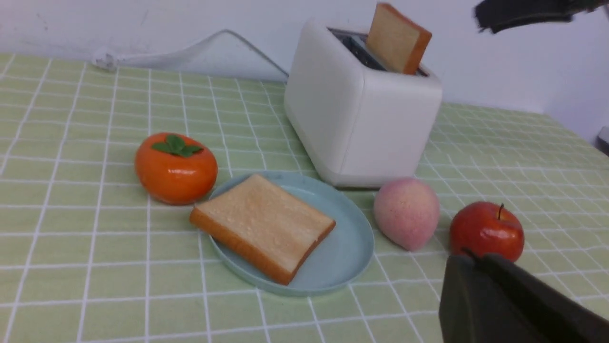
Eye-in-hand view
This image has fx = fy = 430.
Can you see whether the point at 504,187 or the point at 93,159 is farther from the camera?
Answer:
the point at 504,187
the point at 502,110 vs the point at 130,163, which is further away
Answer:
the point at 502,110
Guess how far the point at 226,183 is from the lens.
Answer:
48.9cm
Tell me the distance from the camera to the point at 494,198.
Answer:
66.6cm
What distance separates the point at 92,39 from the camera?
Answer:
70.6cm
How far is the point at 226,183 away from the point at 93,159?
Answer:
15.4cm
